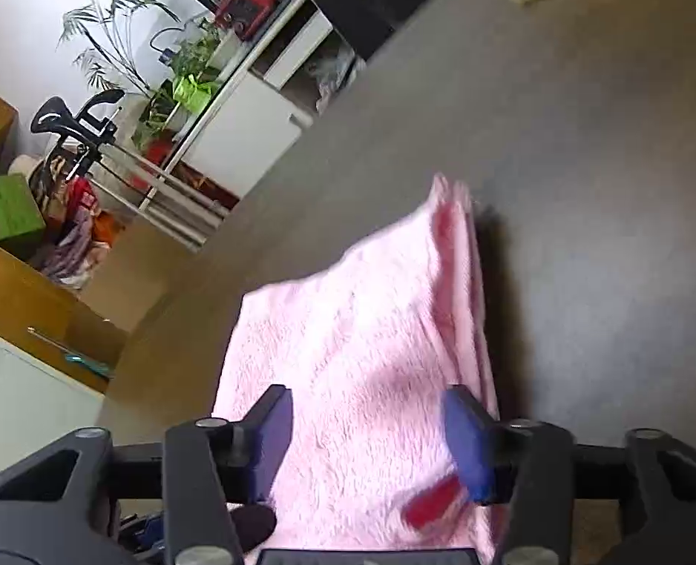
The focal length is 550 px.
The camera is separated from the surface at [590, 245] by 0.4 ft.
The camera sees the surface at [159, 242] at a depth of 6.6 ft.
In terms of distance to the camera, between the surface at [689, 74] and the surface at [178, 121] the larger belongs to the surface at [178, 121].
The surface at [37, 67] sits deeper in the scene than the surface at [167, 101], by 1.0 ft.
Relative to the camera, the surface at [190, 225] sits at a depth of 6.5 ft.
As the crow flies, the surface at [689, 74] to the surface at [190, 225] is 6.4 ft.
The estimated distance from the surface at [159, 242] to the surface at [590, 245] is 6.6 ft.
